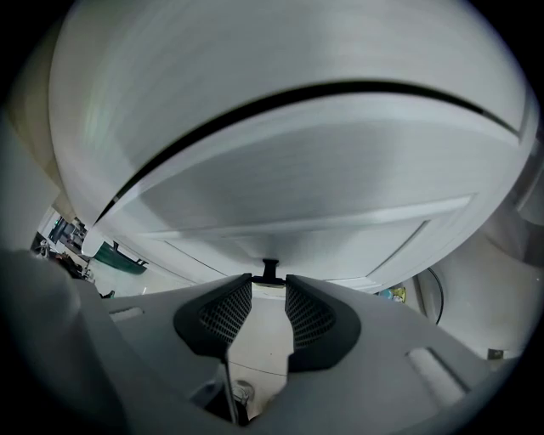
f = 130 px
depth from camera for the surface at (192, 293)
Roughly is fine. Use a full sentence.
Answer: From the viewpoint of this photo, the surface at (192, 293) is 61 millimeters away.
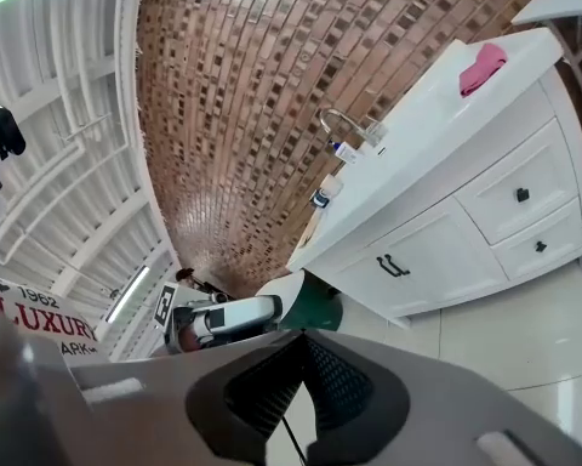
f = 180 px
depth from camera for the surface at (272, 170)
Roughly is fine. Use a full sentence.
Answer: From the viewpoint of this photo, the surface at (272, 170) is 1151 millimeters away.
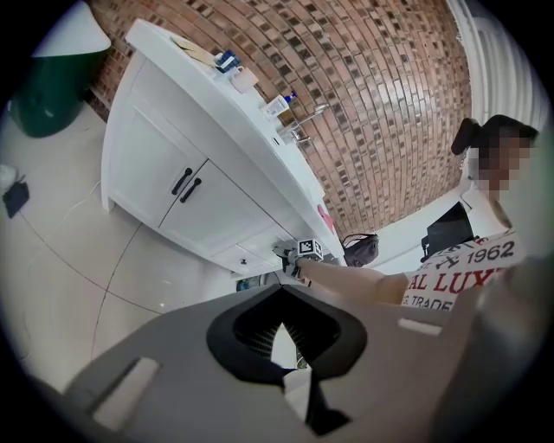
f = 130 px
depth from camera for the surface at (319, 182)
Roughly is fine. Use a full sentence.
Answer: From the viewpoint of this photo, the surface at (319, 182) is 885 millimeters away.
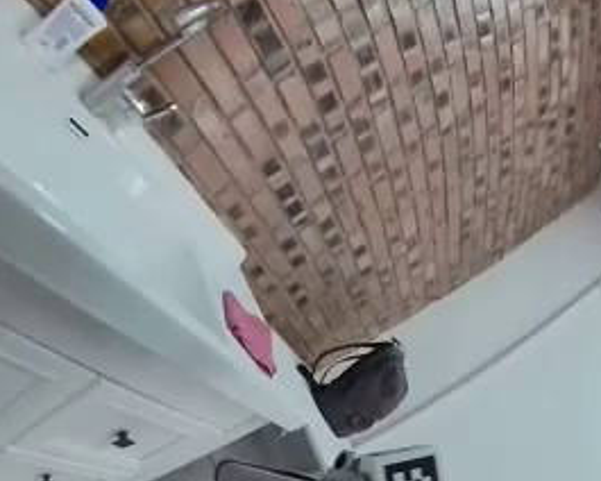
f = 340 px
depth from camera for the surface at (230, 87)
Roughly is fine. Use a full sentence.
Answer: From the viewpoint of this photo, the surface at (230, 87) is 705 millimeters away.
